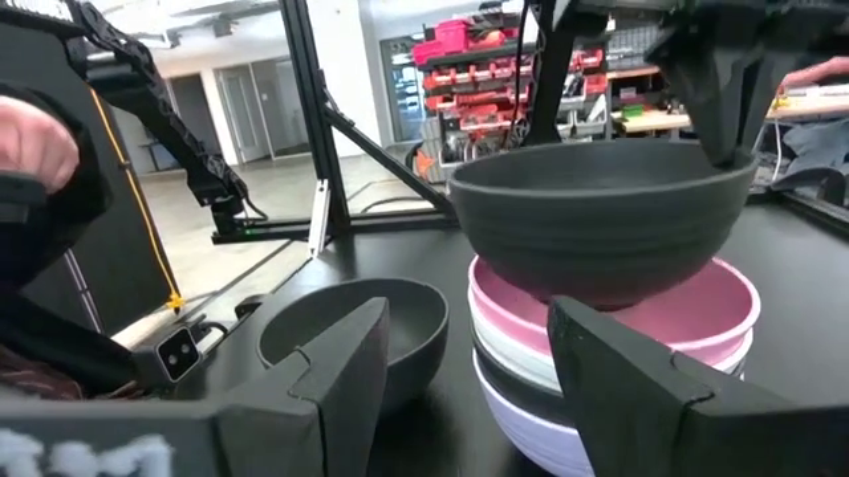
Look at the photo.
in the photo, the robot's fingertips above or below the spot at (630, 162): Below.
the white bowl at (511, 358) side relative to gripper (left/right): Right.
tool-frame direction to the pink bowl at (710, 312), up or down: Down.
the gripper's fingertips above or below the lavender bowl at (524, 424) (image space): Above.
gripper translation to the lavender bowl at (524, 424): 0.04 m right, then 0.11 m down, then 0.08 m forward.
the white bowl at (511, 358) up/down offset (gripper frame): 0.07 m down.
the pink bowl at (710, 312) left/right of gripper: Right.
